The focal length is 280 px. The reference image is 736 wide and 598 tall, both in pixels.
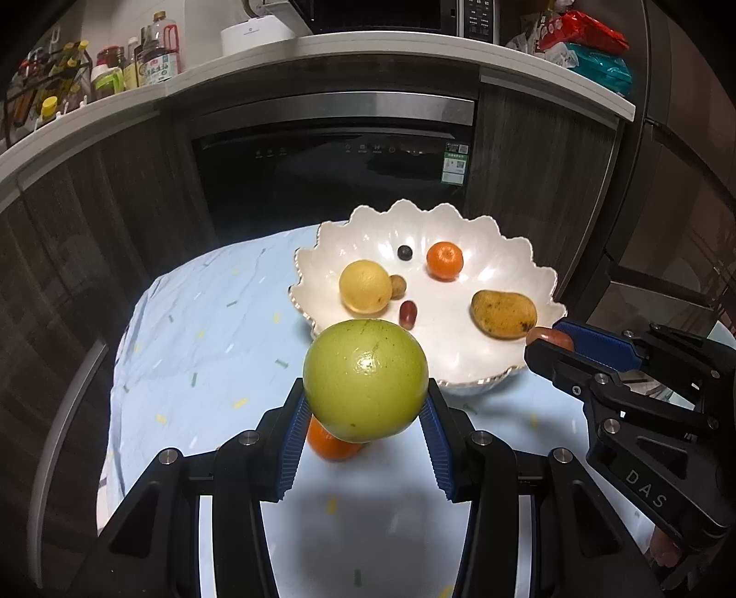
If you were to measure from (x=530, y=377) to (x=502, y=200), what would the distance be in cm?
40.0

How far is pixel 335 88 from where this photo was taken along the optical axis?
0.382 meters

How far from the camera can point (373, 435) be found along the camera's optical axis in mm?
89

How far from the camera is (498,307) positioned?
267 mm

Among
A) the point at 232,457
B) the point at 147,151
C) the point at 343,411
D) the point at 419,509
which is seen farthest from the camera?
the point at 147,151

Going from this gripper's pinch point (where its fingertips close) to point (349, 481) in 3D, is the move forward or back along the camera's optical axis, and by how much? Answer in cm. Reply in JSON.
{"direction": "forward", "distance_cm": 6.4}

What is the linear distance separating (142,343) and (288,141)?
440 mm

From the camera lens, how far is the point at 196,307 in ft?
1.065

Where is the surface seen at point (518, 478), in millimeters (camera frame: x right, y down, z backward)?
(43, 47, -61)

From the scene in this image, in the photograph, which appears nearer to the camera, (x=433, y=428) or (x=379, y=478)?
(x=433, y=428)

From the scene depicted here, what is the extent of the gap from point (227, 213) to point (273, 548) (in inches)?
26.47

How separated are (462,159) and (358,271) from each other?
35.3 cm

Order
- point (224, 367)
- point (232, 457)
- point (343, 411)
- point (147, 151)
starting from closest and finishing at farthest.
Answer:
point (232, 457) → point (343, 411) → point (224, 367) → point (147, 151)

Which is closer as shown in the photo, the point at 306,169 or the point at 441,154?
the point at 441,154

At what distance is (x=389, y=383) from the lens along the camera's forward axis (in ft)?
0.284

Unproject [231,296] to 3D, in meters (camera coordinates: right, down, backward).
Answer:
(-0.175, -0.022, -0.342)

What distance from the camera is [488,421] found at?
0.225m

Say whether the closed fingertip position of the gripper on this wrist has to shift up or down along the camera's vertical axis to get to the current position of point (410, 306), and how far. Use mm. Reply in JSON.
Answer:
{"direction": "up", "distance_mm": 42}

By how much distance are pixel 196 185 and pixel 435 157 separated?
1.778 ft

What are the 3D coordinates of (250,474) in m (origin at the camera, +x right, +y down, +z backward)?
(-0.031, 0.043, -0.063)

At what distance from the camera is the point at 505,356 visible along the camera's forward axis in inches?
10.03

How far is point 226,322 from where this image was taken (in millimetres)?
310

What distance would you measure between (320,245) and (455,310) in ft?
0.569

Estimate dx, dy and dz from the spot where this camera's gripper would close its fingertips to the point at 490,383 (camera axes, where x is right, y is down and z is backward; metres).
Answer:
(0.088, 0.015, -0.048)

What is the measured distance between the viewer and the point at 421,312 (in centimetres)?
31.3

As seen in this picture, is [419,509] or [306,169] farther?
[306,169]

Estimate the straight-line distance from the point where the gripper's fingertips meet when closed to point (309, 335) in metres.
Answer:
0.181
